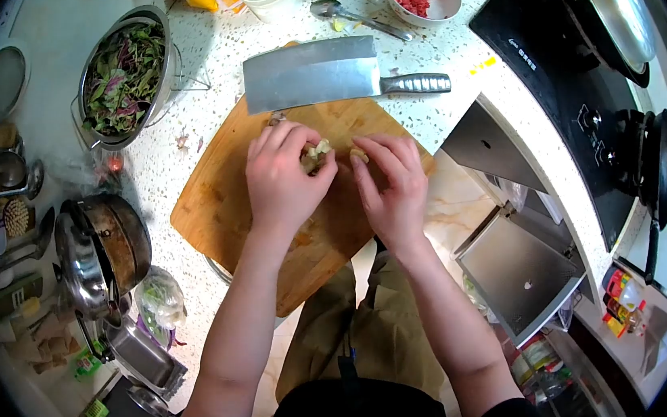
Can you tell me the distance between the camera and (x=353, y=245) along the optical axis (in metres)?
0.382

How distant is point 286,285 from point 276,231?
0.615 ft

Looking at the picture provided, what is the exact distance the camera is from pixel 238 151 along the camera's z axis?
0.357m

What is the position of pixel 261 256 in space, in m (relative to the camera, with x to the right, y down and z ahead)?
(-0.082, 0.056, 0.273)

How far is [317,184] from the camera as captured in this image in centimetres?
29.2

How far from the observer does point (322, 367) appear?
458 millimetres

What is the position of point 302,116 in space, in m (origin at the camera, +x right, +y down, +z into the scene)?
(-0.045, -0.132, 0.339)

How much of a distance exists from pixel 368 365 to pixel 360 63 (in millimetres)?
559

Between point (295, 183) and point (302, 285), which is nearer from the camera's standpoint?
point (295, 183)

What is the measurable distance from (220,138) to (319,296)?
534 millimetres

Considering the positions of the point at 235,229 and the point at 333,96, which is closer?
the point at 333,96

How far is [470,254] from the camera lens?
3.693ft

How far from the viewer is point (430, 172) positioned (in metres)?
0.347

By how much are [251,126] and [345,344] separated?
47.7 centimetres

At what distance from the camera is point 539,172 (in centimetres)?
36.6

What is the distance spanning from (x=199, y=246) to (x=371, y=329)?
0.419 metres

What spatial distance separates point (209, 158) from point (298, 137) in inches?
7.48

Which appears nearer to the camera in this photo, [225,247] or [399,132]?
[399,132]

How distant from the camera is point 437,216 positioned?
118.9 cm

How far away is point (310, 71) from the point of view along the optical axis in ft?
1.038

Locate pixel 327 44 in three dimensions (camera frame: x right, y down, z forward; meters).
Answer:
(-0.008, -0.236, 0.303)
